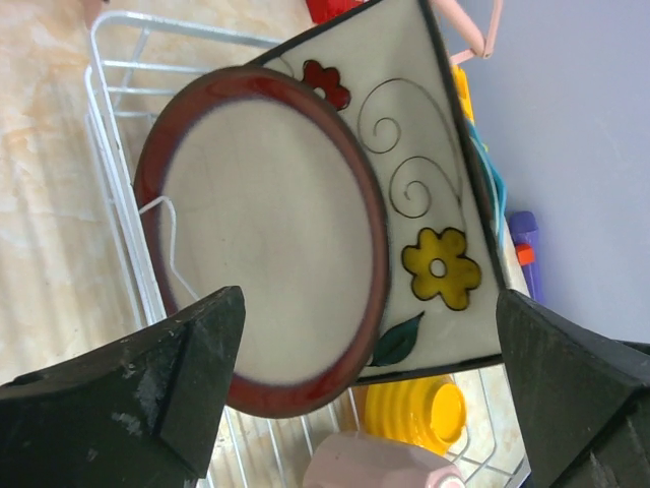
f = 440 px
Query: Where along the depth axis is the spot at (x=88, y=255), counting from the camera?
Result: About 31.6 cm
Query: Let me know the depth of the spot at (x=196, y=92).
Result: About 27.7 cm
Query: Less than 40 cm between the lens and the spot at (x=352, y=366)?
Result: Yes
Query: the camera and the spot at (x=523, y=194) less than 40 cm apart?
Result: No
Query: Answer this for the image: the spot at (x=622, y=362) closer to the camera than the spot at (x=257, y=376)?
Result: Yes
